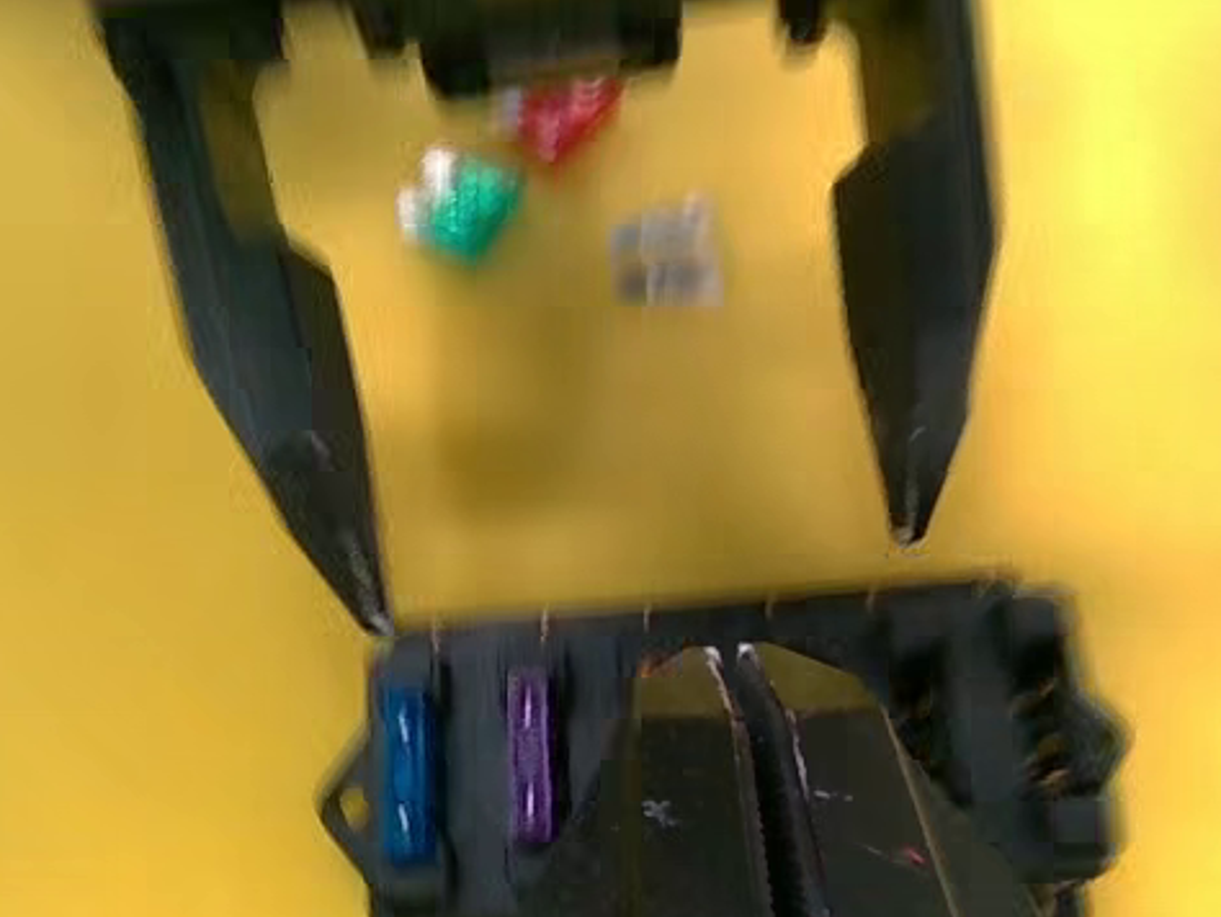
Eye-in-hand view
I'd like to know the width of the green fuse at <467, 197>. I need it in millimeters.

17 mm

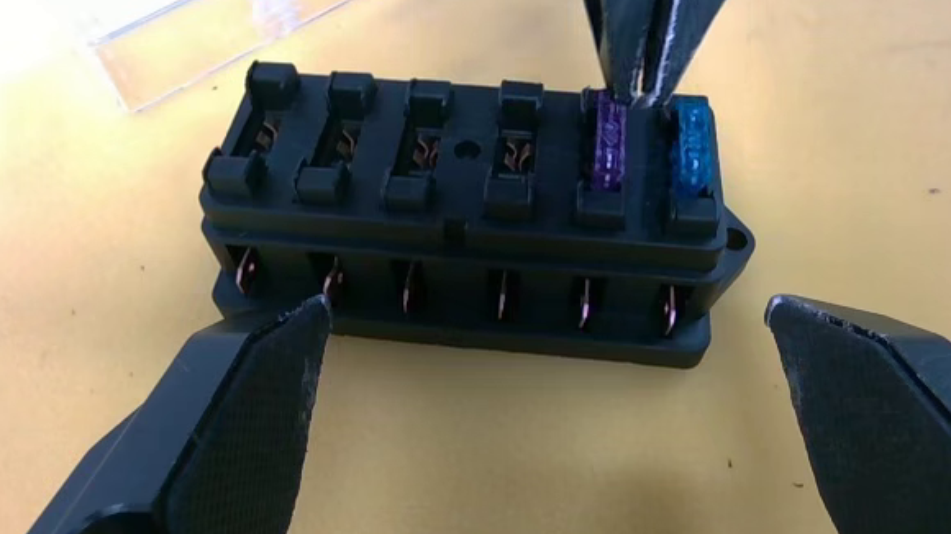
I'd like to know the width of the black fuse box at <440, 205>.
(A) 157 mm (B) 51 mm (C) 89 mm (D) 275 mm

(B)

